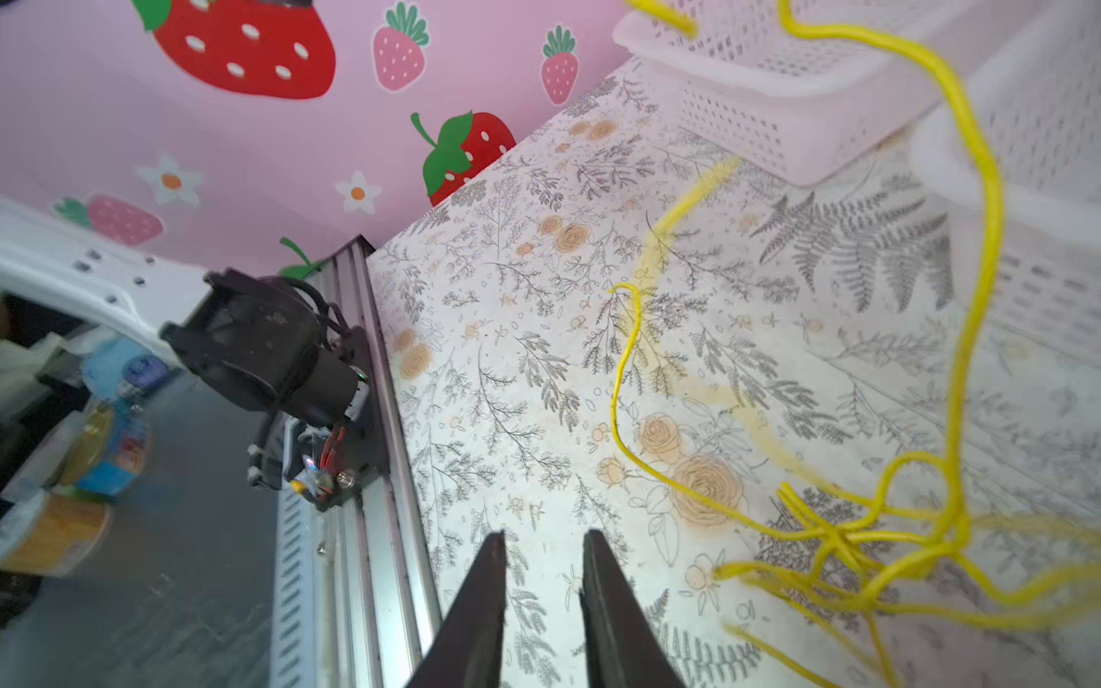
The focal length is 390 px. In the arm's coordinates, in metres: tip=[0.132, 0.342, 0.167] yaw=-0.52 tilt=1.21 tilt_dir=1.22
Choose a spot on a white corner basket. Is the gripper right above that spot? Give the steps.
White corner basket: at (793, 101)
Spot straight below the gripper: (654, 622)
Gap right in the image: about 0.145 m
Gap up in the image: about 0.226 m
Image right, in the arm's axes = (cos(yaw), sin(yaw)) = (cos(-0.52), sin(-0.52)) = (0.868, -0.497)
Image up, in the arm's axes = (-sin(yaw), cos(yaw)) = (0.497, 0.868)
Move = gap right * image right + gap up * image up = 0.145 * (0.868, -0.497) + 0.226 * (0.497, 0.868) = (0.238, 0.124) m
Target = tip + move = (0.132, 0.342) + (0.238, 0.124) = (0.370, 0.466) m
Length of the move = sqrt(0.238^2 + 0.124^2) = 0.268 m
Lined up (within 0.02 m)? 0.268 >= 0.02, so no
